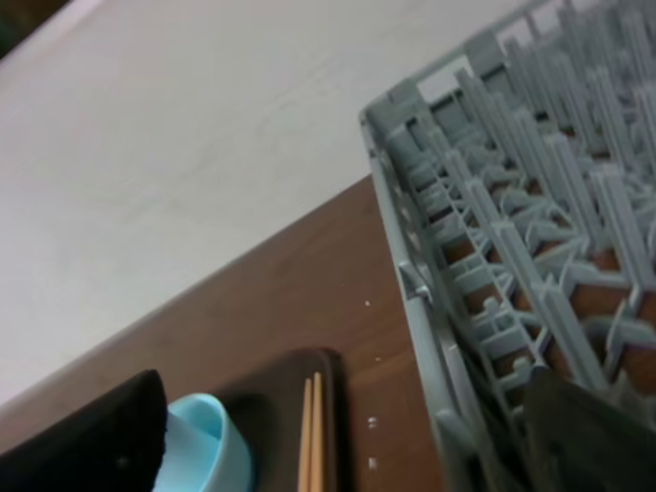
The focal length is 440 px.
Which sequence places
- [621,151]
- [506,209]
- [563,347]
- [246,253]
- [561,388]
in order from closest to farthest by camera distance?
[561,388] < [563,347] < [621,151] < [506,209] < [246,253]

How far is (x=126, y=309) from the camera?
69.9cm

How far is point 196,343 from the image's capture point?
53.8 centimetres

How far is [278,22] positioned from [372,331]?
0.374m

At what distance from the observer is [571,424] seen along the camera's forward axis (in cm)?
7.5

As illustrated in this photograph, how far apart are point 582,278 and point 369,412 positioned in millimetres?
164

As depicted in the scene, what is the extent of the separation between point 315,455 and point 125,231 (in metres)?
0.465

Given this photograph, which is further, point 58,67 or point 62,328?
point 62,328

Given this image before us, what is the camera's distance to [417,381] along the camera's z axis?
0.304 m

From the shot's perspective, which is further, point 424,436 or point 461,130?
point 461,130

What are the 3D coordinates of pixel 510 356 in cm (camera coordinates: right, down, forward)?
(11.0, 6.6, 26.4)

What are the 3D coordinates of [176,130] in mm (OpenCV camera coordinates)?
(-192, -148, 567)

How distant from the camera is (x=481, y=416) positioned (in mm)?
179

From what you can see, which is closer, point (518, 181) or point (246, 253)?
point (518, 181)

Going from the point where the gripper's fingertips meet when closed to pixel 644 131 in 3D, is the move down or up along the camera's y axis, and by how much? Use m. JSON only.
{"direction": "up", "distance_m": 0.102}

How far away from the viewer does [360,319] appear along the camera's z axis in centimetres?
39.3

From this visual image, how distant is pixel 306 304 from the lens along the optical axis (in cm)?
46.2

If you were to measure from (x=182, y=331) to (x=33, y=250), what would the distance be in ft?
0.852

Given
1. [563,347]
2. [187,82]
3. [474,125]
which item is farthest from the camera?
[187,82]

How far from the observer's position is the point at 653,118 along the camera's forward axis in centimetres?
24.9

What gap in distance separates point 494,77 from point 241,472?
1.504ft

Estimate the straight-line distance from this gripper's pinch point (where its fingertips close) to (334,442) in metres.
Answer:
0.229

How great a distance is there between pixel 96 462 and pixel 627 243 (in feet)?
0.836

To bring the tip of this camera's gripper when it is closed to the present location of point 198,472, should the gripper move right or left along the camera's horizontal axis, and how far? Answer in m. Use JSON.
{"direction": "left", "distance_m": 0.088}

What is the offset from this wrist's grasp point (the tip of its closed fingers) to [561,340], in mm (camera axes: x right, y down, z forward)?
(101, 7, 96)

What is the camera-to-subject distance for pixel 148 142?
57.2 cm

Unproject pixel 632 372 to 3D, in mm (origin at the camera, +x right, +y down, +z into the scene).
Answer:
(154, 64, 221)
